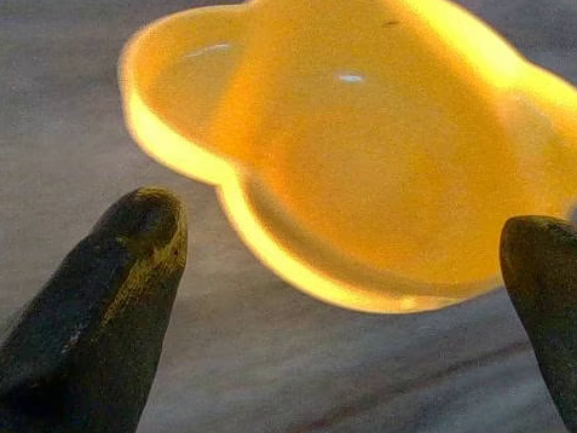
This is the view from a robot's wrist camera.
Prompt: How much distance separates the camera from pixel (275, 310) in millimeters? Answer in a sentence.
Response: From where the picture was taken, pixel (275, 310) is about 152 millimetres away.

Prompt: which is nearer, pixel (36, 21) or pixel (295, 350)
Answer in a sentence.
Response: For pixel (36, 21) versus pixel (295, 350), closer to the camera is pixel (295, 350).

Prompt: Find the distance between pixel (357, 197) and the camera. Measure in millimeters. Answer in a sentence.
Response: Pixel (357, 197) appears at a camera distance of 168 millimetres.

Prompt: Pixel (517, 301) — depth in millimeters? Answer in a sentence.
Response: Pixel (517, 301) is at a depth of 95 millimetres.

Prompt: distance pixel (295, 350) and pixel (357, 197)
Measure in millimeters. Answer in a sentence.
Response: The estimated distance from pixel (357, 197) to pixel (295, 350) is 55 millimetres.

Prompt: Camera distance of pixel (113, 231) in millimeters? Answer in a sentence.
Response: Relative to the camera, pixel (113, 231) sits at a depth of 80 millimetres.

